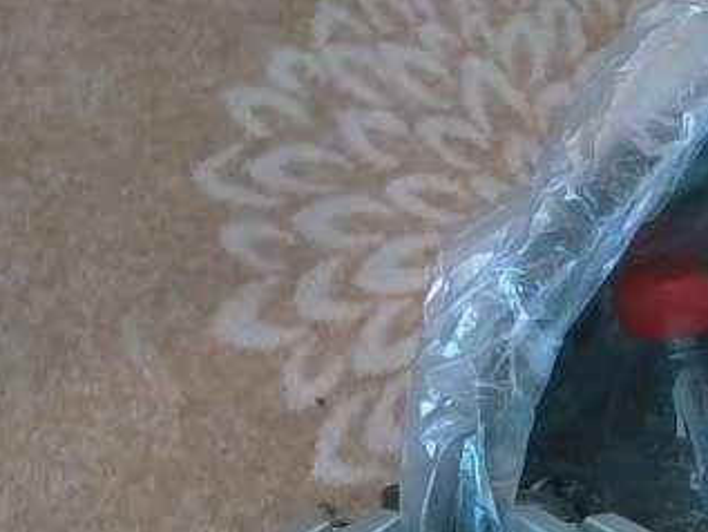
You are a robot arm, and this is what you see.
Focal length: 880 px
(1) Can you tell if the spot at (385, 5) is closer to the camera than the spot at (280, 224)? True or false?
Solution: false
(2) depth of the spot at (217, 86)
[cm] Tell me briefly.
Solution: That's 56.8 centimeters.
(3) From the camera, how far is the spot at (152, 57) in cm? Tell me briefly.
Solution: 57.0 centimeters, roughly.
